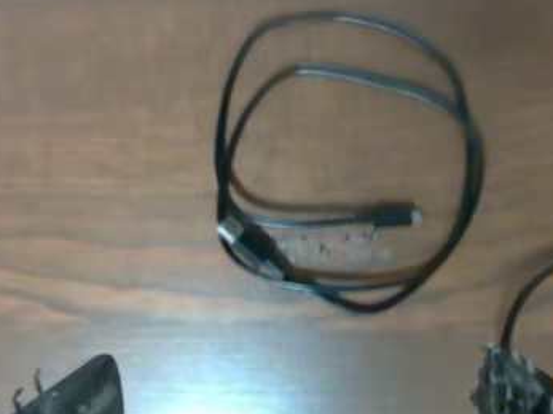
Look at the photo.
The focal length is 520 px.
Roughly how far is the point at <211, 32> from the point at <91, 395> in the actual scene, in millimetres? About 264 mm
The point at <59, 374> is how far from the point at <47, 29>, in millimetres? About 213 mm
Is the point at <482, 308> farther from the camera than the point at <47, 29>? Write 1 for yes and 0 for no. 0
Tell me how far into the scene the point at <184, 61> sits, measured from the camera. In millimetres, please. About 310 mm
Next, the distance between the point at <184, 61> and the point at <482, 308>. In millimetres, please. About 222 mm
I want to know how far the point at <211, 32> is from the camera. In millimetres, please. About 308 mm
